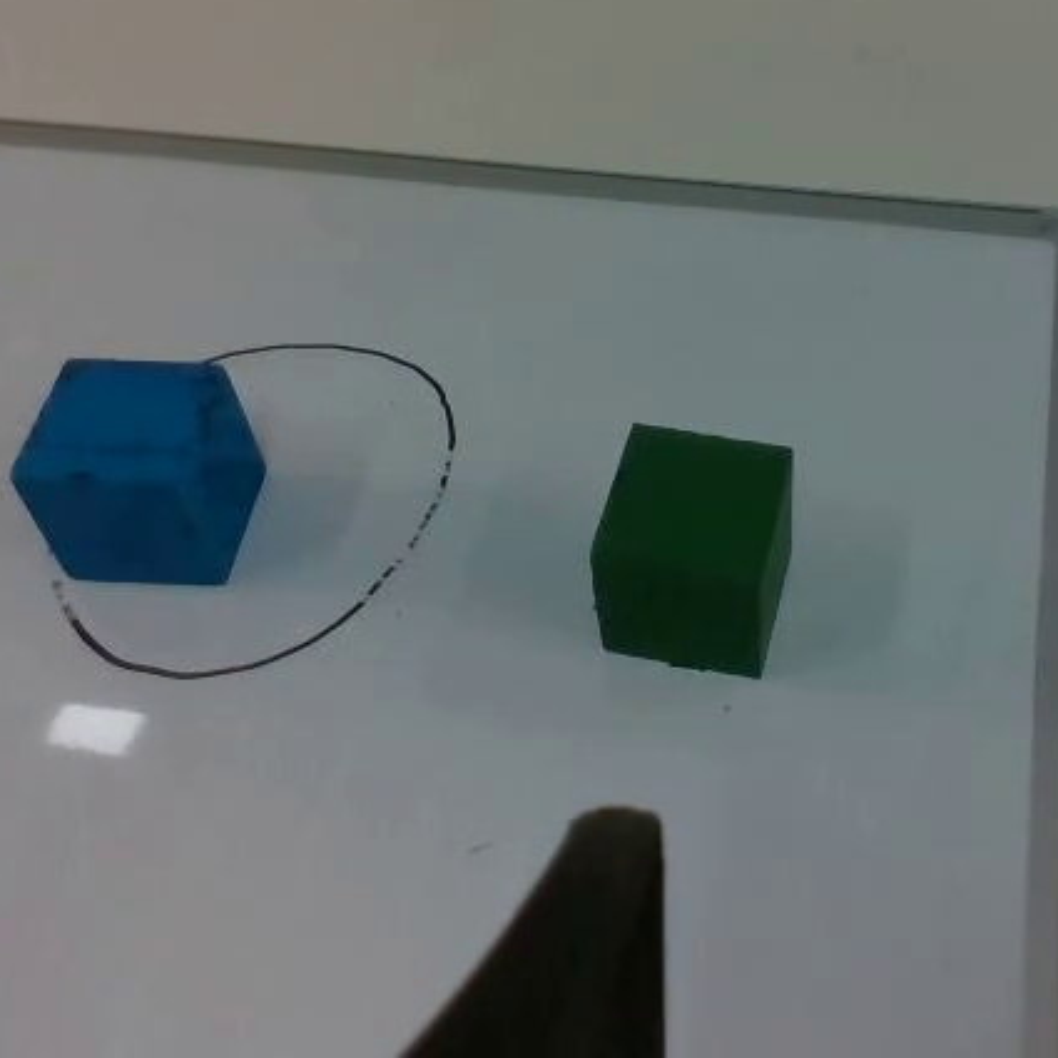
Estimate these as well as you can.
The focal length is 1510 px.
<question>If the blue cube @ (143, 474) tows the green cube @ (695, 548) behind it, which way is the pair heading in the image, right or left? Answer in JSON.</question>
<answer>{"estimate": "left"}</answer>
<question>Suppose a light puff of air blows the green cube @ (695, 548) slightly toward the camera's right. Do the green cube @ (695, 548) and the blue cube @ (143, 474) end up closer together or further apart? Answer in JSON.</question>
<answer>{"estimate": "further apart"}</answer>
